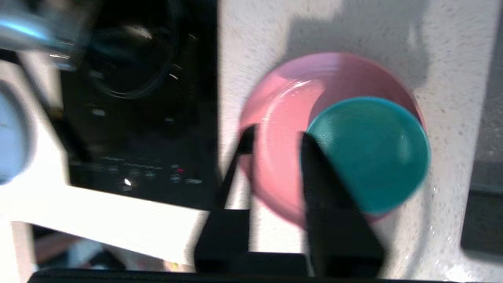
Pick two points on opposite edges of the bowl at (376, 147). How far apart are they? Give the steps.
Real size ≈ 10.7 cm
Edge pixels: (344, 100), (410, 196)
Apparent size = √((410 − 344)² + (196 − 100)²) = 116 px
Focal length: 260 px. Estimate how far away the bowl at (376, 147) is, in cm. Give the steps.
Depth = focal length × real size ÷ apparent size = 260 × 10.7 ÷ 116 = 24.0 cm
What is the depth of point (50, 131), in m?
0.428
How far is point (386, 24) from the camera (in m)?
0.256
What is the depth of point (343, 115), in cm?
25.5
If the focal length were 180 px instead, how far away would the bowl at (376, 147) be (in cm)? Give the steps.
Depth = focal length × real size ÷ apparent size = 180 × 10.7 ÷ 116 = 16.6 cm
